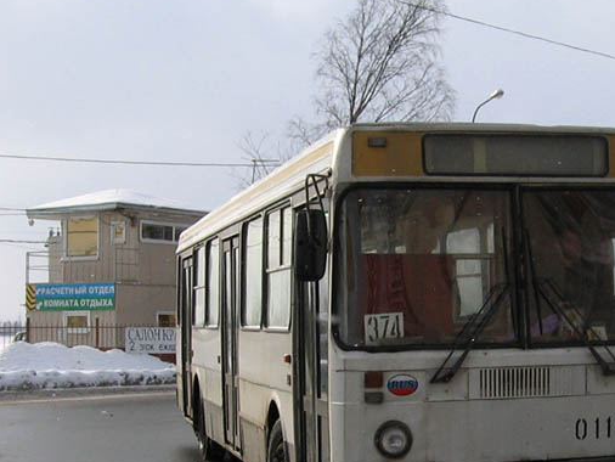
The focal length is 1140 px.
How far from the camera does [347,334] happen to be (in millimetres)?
7038

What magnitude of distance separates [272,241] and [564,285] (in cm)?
284

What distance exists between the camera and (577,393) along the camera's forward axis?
713 centimetres

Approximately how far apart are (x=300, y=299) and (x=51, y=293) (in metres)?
34.9

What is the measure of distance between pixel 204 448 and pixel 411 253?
7.44 m

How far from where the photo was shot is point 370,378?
274 inches

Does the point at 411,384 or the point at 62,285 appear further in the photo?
the point at 62,285

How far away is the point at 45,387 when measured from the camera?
31.3 meters

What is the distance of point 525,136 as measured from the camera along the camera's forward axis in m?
7.45

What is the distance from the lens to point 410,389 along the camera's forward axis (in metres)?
6.97

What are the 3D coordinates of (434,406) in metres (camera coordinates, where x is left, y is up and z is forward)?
(-0.78, -1.09, 6.98)

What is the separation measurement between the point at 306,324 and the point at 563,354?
5.91ft

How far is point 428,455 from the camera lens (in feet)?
22.8

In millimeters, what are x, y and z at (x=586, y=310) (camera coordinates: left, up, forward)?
(-1810, -514, 7269)

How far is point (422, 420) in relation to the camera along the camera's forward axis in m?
6.96

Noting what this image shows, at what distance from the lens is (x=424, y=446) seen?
6.95 m

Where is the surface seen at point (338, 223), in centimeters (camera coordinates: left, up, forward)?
(-20, 5, 720)

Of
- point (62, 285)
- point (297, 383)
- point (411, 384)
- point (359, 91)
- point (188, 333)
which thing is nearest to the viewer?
point (411, 384)

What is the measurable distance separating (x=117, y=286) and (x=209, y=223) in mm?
29096

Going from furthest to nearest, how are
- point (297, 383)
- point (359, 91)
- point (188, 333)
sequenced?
point (359, 91)
point (188, 333)
point (297, 383)

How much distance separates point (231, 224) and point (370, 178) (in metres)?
4.29

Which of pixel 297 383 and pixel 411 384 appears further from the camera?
pixel 297 383

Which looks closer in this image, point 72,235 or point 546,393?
point 546,393
